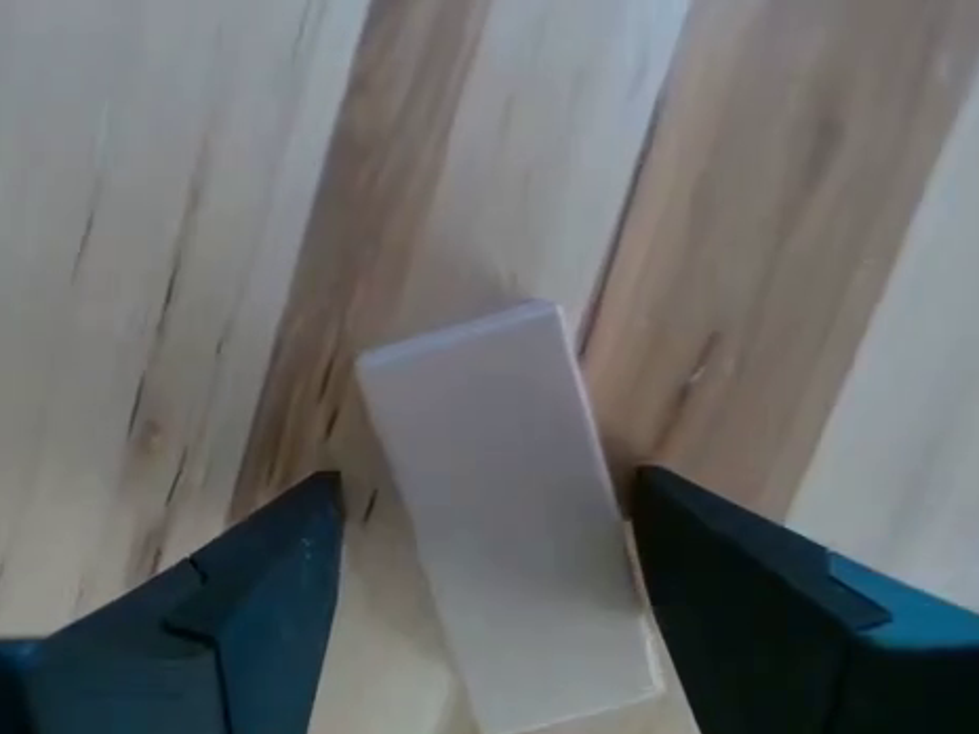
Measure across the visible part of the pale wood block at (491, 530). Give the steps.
Physical span ≈ 3.0 cm
Opposite edges: (418, 553), (611, 494)
Span in pixels = sqrt((611 - 418)^2 + (553 - 494)^2) = 202 px
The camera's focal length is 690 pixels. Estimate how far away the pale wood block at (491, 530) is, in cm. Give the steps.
Distance = focal length * physical span / span in pixels = 690 * 3.0 / 202 = 10.2 cm
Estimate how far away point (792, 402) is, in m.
0.109
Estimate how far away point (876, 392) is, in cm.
10.9
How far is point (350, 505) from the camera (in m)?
0.110
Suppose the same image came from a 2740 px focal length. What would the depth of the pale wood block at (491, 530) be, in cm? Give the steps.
Distance = focal length * physical span / span in pixels = 2740 * 3.0 / 202 = 40.7 cm
